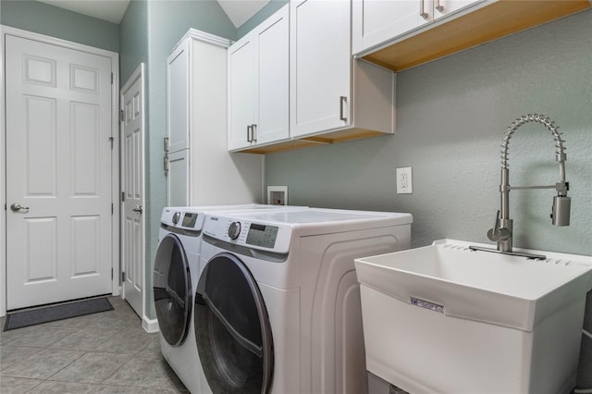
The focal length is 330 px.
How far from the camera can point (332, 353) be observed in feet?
3.69

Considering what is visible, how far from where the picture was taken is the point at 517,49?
1194 mm

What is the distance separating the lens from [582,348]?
107 centimetres

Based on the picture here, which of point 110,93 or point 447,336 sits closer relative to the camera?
point 447,336

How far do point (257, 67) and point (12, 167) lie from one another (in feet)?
7.87

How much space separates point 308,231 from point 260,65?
4.30 feet

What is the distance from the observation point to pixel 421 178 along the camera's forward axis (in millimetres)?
1495

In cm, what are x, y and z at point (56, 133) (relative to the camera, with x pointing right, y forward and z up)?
(-218, 300, 58)

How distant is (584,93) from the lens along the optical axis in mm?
1046

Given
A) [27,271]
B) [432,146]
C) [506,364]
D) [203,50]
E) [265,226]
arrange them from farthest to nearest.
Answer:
[27,271]
[203,50]
[432,146]
[265,226]
[506,364]

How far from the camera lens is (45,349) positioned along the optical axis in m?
2.16

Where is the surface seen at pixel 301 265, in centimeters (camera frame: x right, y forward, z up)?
(2, 103, -22)

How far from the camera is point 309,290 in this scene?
1053mm

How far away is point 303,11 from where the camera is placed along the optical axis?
163 cm

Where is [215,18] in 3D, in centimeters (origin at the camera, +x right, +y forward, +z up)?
(-67, 272, 147)

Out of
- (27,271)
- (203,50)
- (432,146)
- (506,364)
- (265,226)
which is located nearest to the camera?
(506,364)

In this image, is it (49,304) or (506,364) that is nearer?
(506,364)

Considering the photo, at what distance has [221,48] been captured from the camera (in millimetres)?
2309

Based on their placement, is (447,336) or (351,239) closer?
(447,336)

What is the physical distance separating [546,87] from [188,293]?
1617mm

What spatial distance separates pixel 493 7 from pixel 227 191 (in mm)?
1813

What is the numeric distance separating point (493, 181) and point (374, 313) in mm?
704

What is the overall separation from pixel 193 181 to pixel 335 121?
1.14 meters
